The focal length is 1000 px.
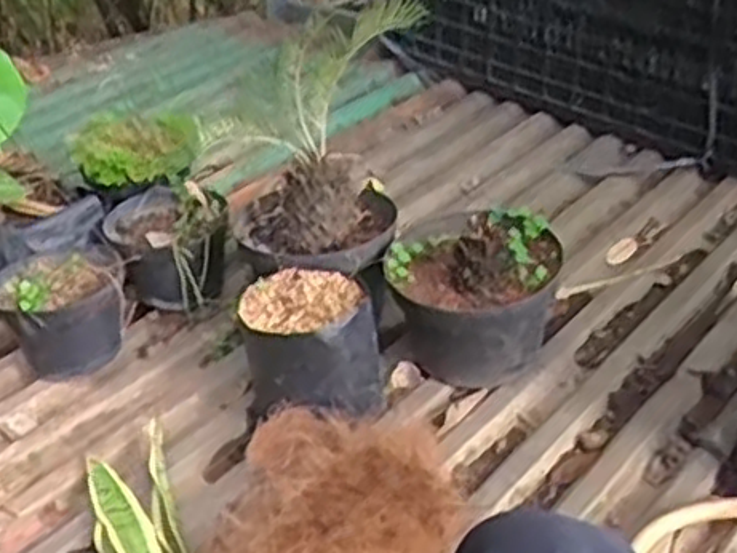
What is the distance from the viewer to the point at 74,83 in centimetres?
215.1

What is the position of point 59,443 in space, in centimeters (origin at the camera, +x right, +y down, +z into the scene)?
(-36.5, 19.8, 118.3)

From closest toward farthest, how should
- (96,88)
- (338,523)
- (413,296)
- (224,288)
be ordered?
(338,523), (413,296), (224,288), (96,88)

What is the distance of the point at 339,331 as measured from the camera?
43.15 inches

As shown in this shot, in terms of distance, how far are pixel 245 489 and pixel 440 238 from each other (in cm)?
39.4

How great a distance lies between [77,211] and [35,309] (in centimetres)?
23.9

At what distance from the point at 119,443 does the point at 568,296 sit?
619 millimetres

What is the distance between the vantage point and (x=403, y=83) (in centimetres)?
198.3

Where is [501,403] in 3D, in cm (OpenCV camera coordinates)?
(15.7, 15.0, 117.6)

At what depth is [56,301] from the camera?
49.16 inches

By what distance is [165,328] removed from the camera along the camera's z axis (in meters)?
1.36

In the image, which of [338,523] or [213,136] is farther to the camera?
[213,136]

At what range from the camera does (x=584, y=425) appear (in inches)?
45.06

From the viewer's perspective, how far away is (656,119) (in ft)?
5.52

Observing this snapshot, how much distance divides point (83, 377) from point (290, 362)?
1.116 feet

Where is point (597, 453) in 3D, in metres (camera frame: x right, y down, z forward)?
(0.259, 0.200, 1.129)

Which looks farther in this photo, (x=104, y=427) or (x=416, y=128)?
(x=416, y=128)

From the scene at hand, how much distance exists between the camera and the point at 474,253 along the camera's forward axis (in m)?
1.18

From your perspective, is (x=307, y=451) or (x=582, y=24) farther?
(x=582, y=24)

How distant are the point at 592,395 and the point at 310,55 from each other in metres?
0.53

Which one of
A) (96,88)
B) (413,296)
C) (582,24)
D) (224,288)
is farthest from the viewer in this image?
(96,88)

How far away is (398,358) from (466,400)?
0.12 m

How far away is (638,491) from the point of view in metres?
1.07
